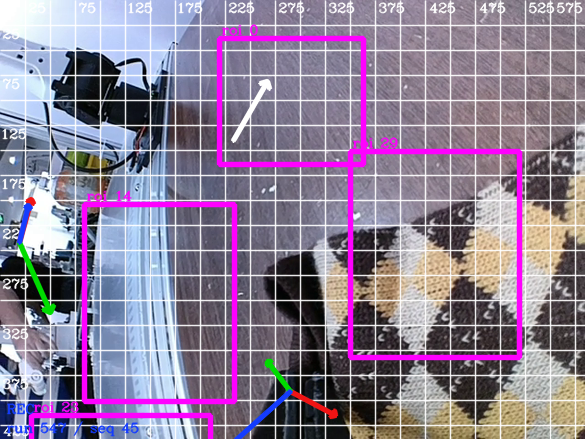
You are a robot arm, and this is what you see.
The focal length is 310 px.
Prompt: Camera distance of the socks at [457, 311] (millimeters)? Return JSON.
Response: {"result_mm": 65}

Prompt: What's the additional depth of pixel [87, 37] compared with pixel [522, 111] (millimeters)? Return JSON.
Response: {"result_mm": 368}

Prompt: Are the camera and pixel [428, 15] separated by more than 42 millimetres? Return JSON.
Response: {"result": true}

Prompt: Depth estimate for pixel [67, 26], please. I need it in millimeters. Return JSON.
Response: {"result_mm": 399}

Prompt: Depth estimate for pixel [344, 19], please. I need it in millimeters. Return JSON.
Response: {"result_mm": 127}

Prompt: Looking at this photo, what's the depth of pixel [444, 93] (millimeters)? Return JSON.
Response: {"result_mm": 83}

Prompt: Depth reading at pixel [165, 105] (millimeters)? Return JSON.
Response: {"result_mm": 363}

